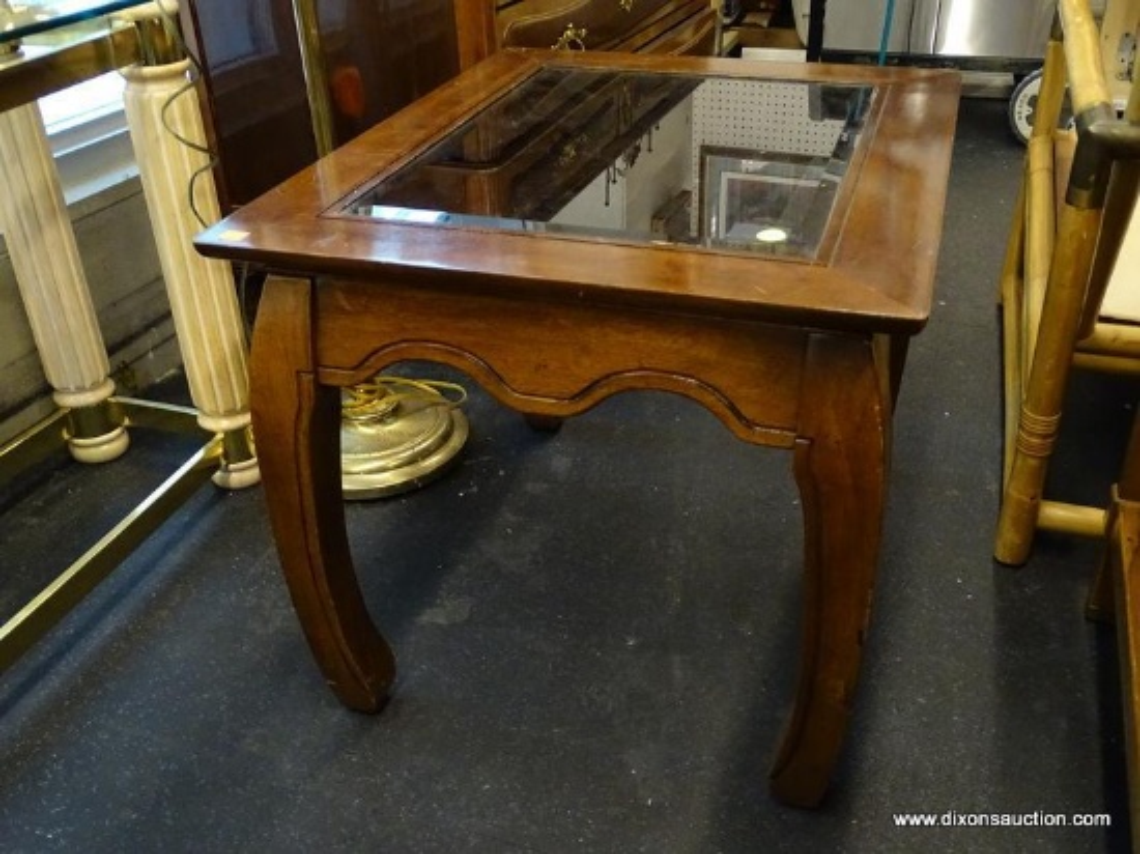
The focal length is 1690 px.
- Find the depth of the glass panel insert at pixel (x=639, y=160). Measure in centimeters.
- ~164 cm
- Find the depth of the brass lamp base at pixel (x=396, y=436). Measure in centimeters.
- ~224 cm
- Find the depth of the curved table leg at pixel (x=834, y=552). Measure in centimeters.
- ~147 cm
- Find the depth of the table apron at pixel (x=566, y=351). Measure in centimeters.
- ~146 cm
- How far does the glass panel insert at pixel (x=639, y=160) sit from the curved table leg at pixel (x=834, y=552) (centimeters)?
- ~44 cm
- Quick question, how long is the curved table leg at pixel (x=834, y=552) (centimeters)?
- ~40 cm
